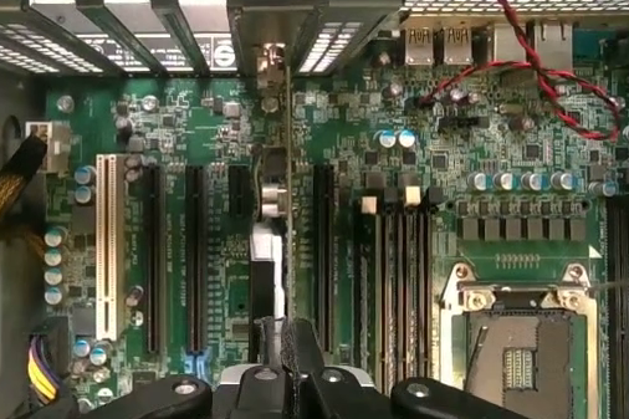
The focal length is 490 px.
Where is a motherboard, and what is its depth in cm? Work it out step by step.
Position in the image: (446, 233)
Edge pixels: (47, 230), (627, 236)
Size in pixels = √((627 − 47)² + (236 − 230)²) = 580 px
Actual size ≈ 28.0 cm
Distance from the camera = focal length × actual size / size in pixels = 490 × 28.0 / 580 = 23.7 cm
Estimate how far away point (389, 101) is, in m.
0.241
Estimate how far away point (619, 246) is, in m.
0.234
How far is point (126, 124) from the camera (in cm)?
23.1
